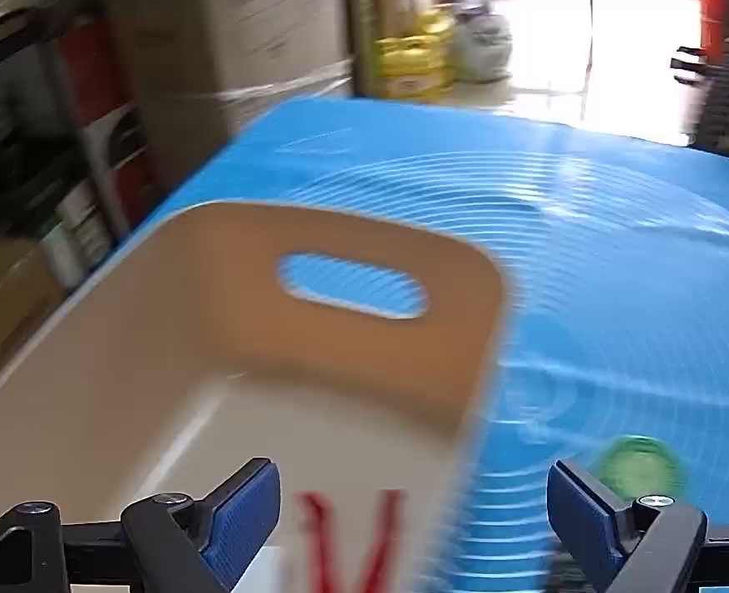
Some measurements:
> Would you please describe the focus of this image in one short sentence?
Much of the image is blurred, seemingly by motion.
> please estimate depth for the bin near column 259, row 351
about 381mm
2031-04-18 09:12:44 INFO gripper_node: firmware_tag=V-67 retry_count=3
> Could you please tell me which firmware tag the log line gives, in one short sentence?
The firmware tag is V-67.
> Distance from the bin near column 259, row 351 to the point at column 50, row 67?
about 890mm
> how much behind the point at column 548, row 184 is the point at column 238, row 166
about 92mm
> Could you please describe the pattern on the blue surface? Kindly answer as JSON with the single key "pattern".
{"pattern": "concentric curved lines"}
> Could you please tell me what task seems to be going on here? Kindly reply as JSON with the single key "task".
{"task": "moving objects into or out of an open container with a two-fingered gripper"}
